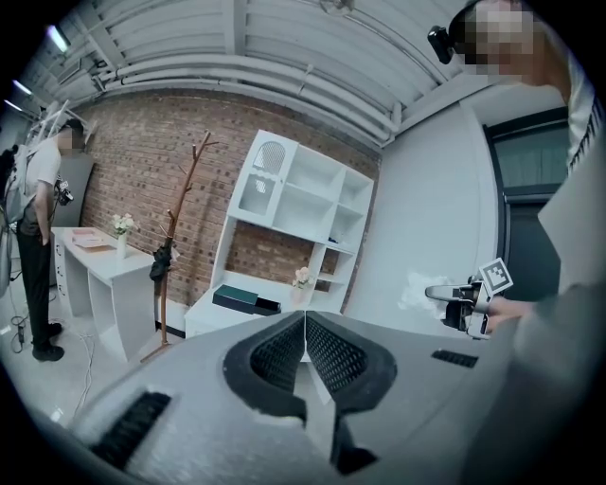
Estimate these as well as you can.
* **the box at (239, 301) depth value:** 718 mm.
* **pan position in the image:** No pan visible.
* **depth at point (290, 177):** 1160 mm.
